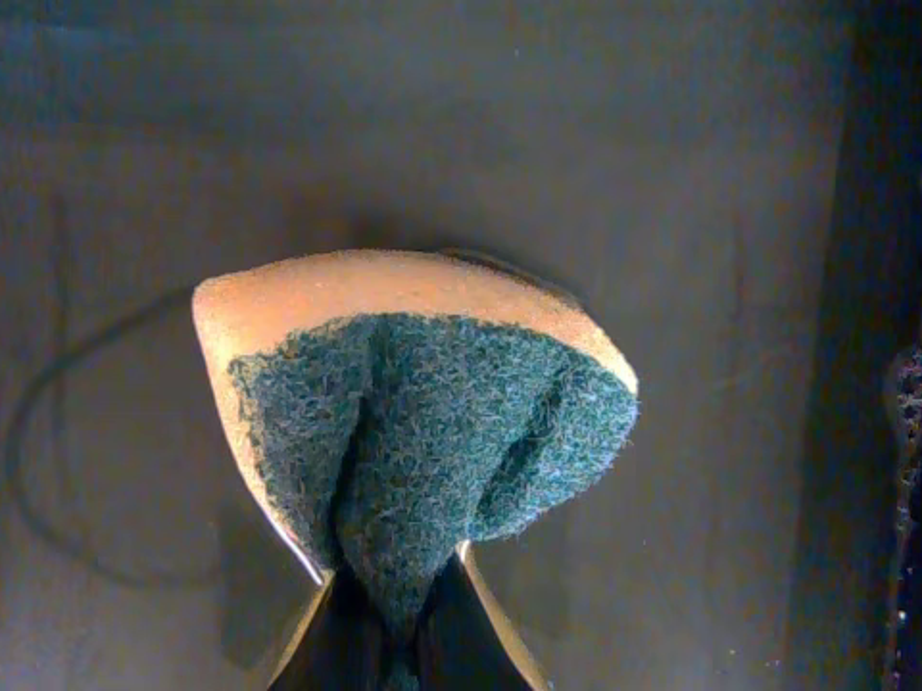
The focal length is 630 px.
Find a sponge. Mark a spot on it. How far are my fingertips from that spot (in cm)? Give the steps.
Where the fingertips would meet: at (401, 567), depth: about 9.5 cm
Sponge: at (425, 413), depth: about 7.8 cm
Forward = object depth - fingertip depth = 7.8 - 9.5 = -1.7 cm
Right of the fingertips: about 0.3 cm
Down from the fingertips: about -2.5 cm
Distance = sqrt(forward^2 + right^2 + down^2) = sqrt((-1.7)^2 + 0.3^2 + (-2.5)^2) = 3.0 cm
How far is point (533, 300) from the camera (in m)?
0.084
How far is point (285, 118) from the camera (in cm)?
9.8
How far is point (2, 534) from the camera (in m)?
0.103
